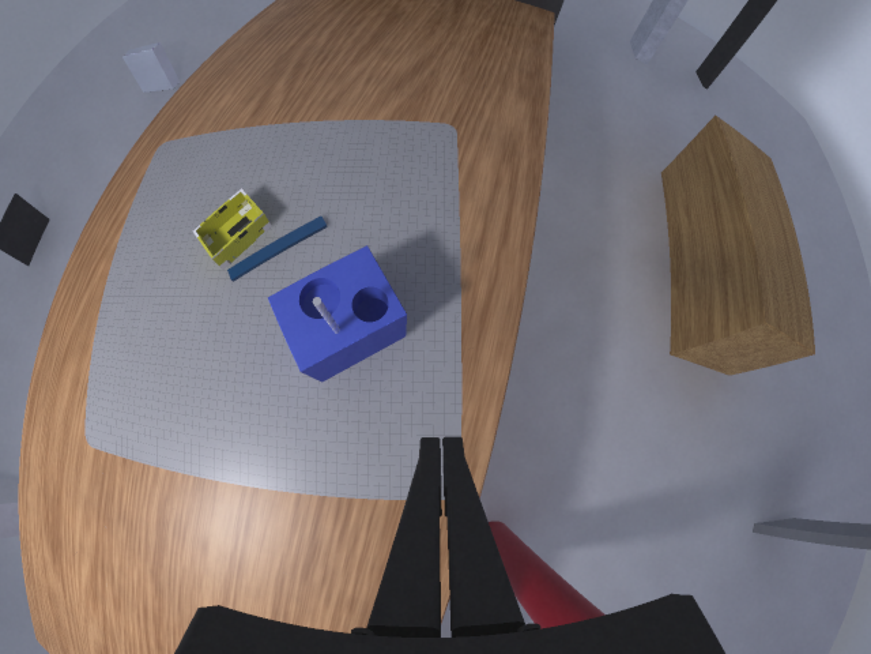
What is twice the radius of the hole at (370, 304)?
About 2.7cm
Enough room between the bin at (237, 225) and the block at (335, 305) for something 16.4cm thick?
No
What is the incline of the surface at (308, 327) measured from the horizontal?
About 0 deg
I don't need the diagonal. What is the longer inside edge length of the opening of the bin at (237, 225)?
About 6.4cm
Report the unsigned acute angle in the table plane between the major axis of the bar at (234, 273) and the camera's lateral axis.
About 32 deg
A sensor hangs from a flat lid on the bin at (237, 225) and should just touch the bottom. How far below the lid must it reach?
About 2.4cm
